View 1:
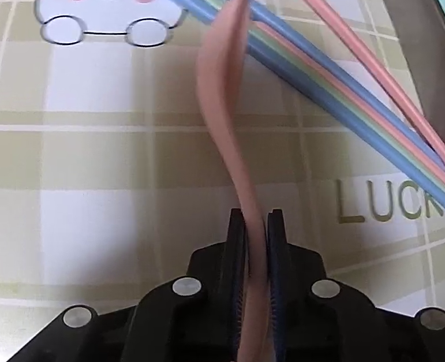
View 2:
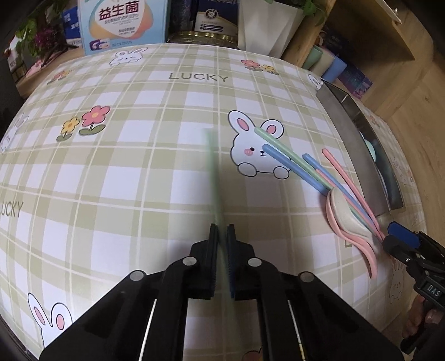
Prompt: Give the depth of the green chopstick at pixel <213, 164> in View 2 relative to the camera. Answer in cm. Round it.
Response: 16 centimetres

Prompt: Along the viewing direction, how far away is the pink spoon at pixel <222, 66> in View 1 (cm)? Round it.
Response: 12 centimetres

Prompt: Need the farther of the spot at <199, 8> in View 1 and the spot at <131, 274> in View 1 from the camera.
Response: The spot at <199, 8> in View 1

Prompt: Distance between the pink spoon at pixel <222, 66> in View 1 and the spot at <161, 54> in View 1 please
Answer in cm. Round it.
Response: 4 centimetres

